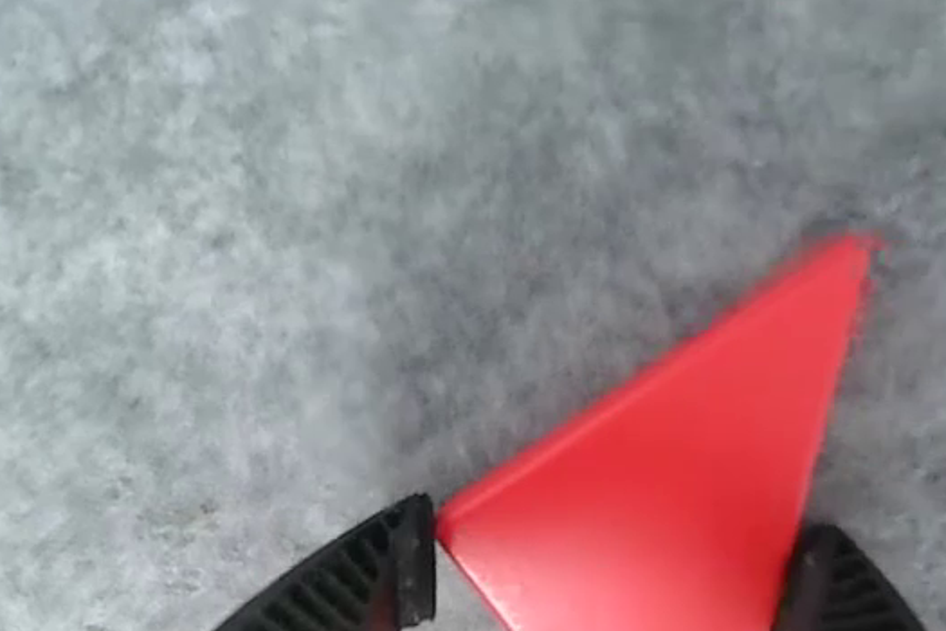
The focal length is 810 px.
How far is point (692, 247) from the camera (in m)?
0.11
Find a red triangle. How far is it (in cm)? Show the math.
Position in the image: (627, 547)
Edges: (506, 463), (791, 539)
Apparent span = √((791 − 506)² + (539 − 463)²) = 295 px
Real span ≈ 4.0 cm
Depth = focal length × real span / apparent span = 810 × 4.0 / 295 = 11.0 cm
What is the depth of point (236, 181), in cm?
11.5
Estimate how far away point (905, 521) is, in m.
0.11
